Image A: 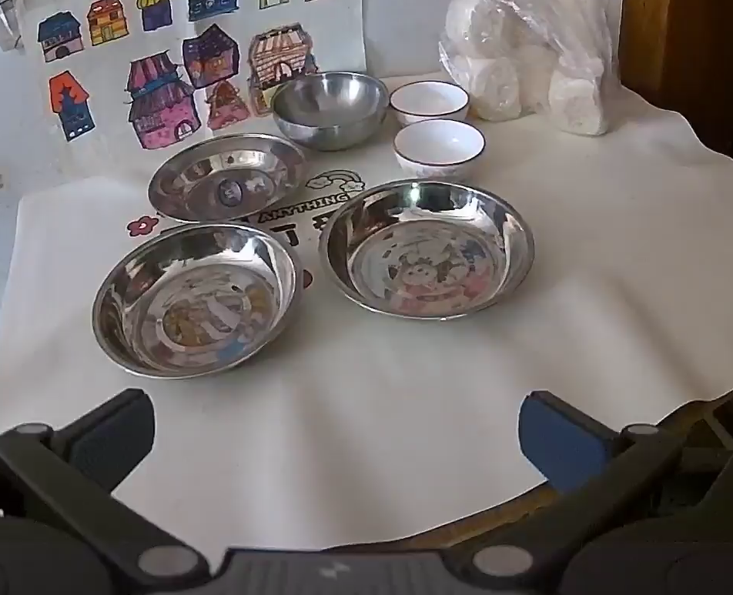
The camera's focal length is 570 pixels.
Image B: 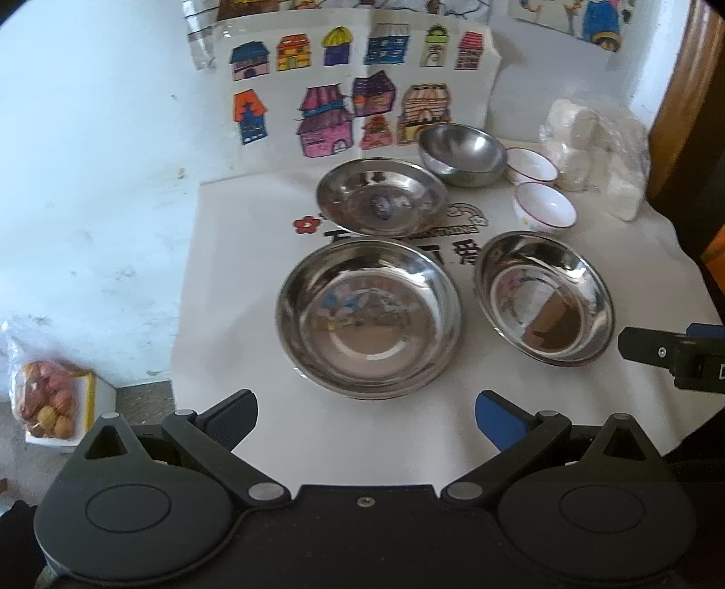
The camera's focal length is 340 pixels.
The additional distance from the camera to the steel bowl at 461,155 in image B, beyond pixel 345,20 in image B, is 14.0 centimeters.
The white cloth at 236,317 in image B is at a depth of 32.1 centimeters.
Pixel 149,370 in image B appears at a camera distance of 86.2 centimeters.
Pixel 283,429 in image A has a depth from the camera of 36.7 centimeters.
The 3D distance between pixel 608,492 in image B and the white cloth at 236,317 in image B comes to 32.7 centimeters.
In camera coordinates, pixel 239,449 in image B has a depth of 25.1 centimeters.
